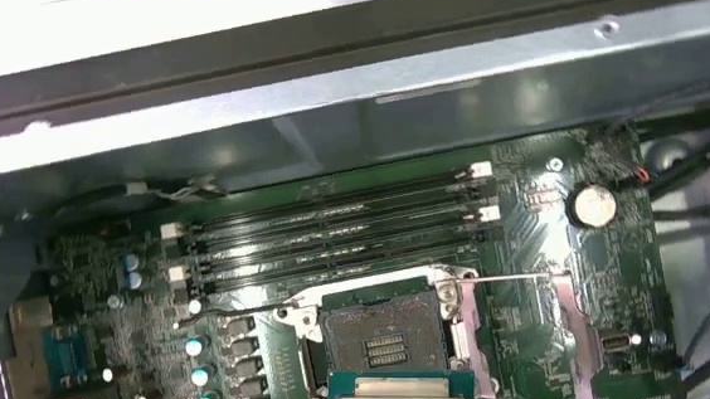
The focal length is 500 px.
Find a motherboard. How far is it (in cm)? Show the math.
Pixel: (494, 261)
Edges: (18, 347), (669, 307)
Span in pixels = √((669 - 18)² + (347 - 307)²) = 652 px
Physical span ≈ 31.4 cm
Distance = focal length · physical span / span in pixels = 500 · 31.4 / 652 = 24.1 cm
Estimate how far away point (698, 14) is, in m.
0.10
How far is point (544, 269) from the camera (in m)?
0.25
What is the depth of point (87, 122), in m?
0.10
